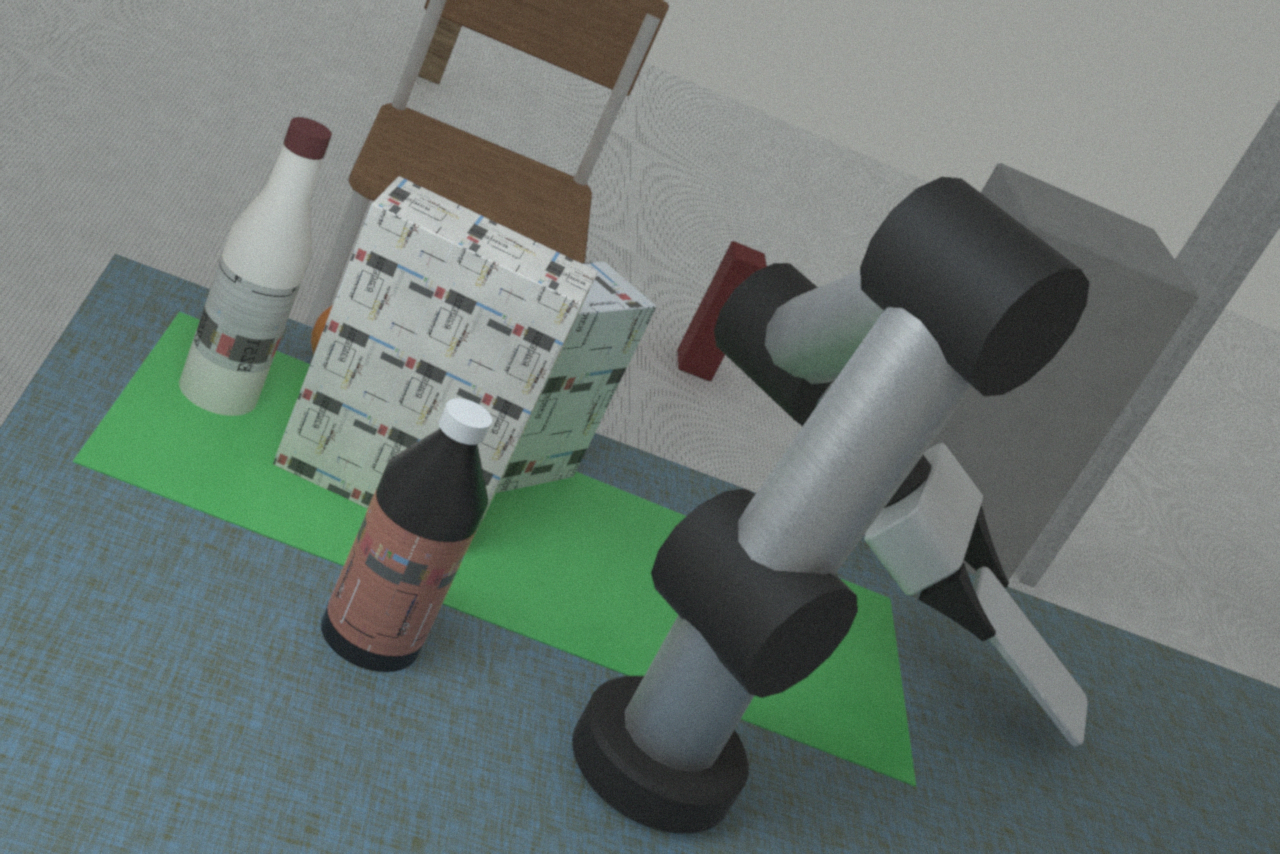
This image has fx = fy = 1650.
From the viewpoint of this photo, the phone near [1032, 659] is 1.32 metres away.
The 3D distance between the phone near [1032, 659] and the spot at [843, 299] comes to 0.40 metres.
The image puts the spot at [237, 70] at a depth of 4.19 metres.
